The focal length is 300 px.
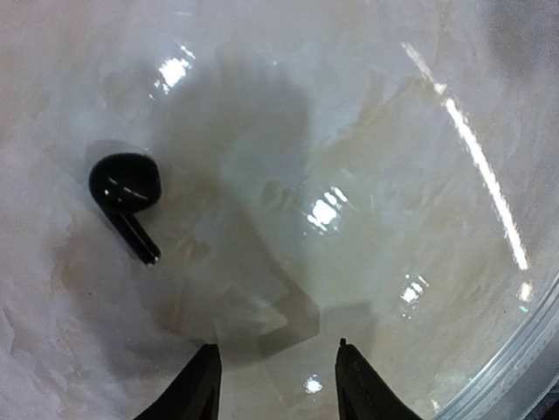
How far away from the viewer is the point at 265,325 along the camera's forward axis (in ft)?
0.32

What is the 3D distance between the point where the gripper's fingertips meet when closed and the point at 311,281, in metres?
0.03

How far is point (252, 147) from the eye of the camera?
0.256ft

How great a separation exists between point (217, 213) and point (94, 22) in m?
0.06

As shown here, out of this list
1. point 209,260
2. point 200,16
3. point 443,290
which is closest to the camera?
point 200,16

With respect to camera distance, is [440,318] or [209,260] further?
[440,318]

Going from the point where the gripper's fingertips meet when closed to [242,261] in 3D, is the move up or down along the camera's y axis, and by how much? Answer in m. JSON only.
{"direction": "up", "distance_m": 0.036}

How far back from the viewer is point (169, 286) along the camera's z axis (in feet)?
0.28

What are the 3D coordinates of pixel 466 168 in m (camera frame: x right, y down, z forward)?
(0.073, -0.015, 0.098)

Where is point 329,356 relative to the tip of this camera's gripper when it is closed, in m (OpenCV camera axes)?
(0.021, 0.010, 0.019)

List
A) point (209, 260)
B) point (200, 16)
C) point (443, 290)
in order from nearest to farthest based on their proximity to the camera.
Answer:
point (200, 16), point (209, 260), point (443, 290)

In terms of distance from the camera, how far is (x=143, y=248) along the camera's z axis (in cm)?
7.5

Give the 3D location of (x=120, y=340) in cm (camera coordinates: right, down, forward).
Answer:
(-5.5, 4.7, 8.7)

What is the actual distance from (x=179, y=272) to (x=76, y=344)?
0.176 feet

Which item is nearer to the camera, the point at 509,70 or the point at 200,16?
the point at 200,16

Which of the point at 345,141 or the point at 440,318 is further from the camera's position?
the point at 440,318

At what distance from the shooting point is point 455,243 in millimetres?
109

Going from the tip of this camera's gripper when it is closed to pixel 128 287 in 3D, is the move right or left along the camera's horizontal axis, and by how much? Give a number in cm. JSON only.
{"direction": "left", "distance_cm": 4.6}

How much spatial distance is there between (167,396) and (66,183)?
6.3 centimetres

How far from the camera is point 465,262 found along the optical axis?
11.5 centimetres

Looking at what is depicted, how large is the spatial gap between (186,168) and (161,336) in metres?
0.06

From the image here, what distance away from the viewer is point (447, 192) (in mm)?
99

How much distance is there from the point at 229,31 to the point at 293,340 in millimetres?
104

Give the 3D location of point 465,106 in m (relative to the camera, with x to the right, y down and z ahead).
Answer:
(0.069, -0.036, 0.090)

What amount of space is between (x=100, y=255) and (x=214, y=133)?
0.05 meters

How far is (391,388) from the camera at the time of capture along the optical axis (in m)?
0.13

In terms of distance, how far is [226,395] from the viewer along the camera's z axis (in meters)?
0.11
